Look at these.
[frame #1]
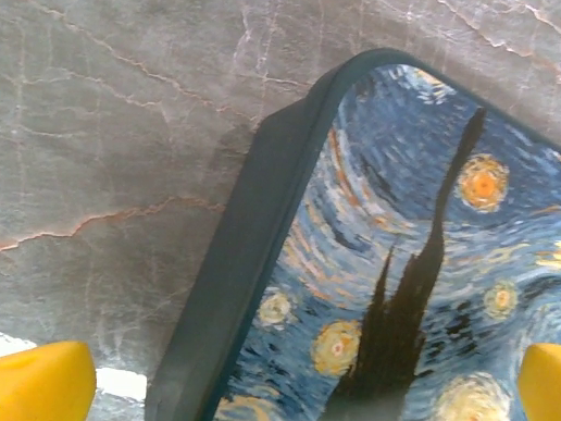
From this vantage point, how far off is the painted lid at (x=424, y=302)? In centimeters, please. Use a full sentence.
The distance from the camera to the painted lid at (x=424, y=302) is 8.9 cm.

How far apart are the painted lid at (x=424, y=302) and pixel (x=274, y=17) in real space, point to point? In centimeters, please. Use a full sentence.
The distance of the painted lid at (x=424, y=302) from pixel (x=274, y=17) is about 11.3 cm.

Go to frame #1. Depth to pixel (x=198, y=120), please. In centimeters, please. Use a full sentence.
The depth of pixel (x=198, y=120) is 14.7 cm.

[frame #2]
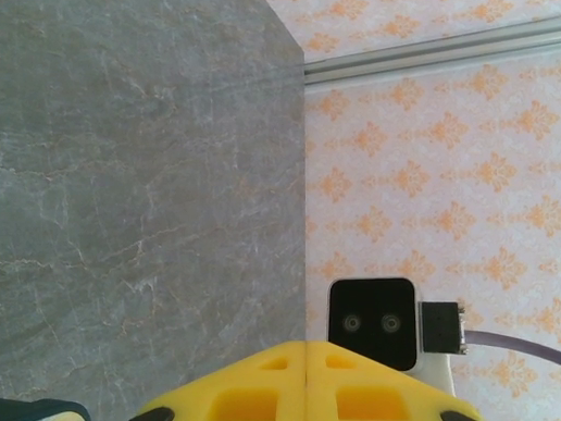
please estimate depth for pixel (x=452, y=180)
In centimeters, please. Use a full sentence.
Relative to the camera, pixel (x=452, y=180) sits at a depth of 63.9 cm.

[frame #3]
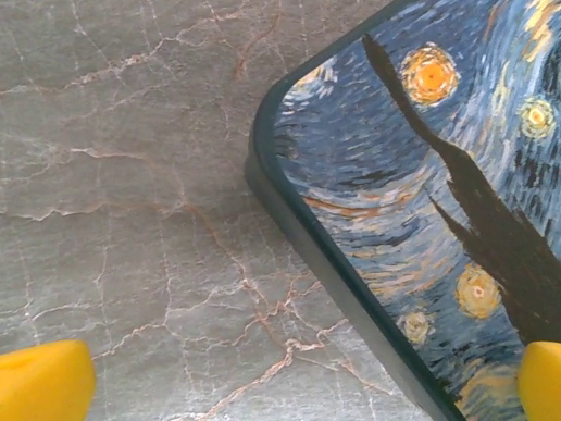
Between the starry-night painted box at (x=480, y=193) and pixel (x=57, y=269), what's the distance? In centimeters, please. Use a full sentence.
Measured point to point, the starry-night painted box at (x=480, y=193) and pixel (x=57, y=269) are 13.4 cm apart.

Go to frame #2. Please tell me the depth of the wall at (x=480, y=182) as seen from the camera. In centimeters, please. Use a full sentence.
The wall at (x=480, y=182) appears at a camera distance of 62.4 cm.

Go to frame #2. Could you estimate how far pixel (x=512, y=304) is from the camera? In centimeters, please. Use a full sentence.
Pixel (x=512, y=304) appears at a camera distance of 58.3 cm.

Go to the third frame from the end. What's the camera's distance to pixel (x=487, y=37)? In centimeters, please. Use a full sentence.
In camera coordinates, pixel (x=487, y=37) has a depth of 17.7 cm.

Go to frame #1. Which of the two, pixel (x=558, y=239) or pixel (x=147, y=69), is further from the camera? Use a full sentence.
Seen from the camera, of pixel (x=558, y=239) and pixel (x=147, y=69) the further one is pixel (x=147, y=69).

